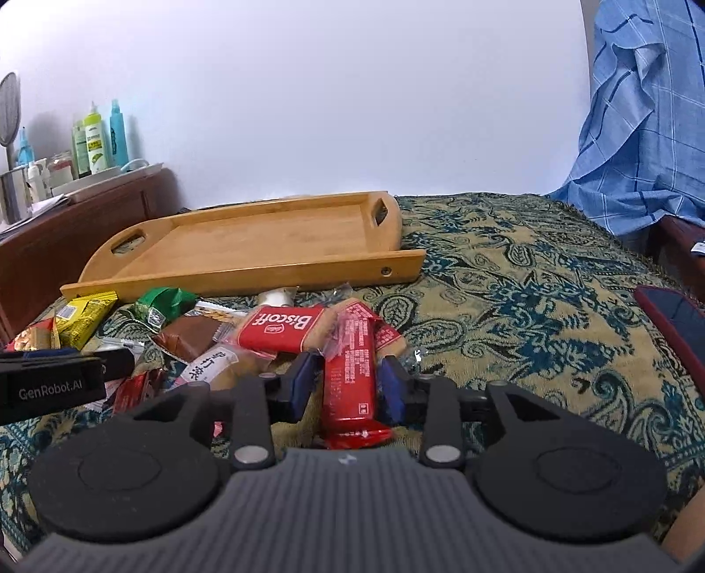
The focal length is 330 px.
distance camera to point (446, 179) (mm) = 664
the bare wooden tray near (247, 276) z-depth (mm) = 256
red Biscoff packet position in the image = (282, 329)
